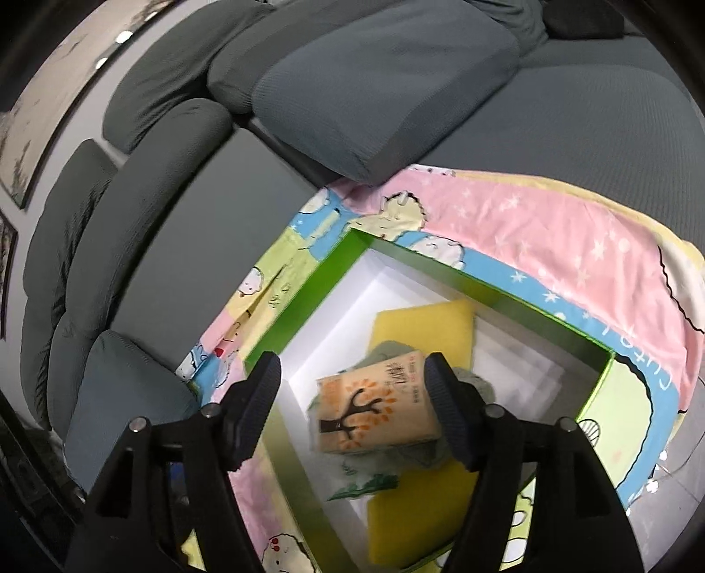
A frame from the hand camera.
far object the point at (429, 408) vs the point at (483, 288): the point at (483, 288)
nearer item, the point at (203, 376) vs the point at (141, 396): the point at (141, 396)
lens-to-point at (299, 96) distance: 39cm
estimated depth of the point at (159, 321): 57cm
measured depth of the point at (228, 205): 56cm
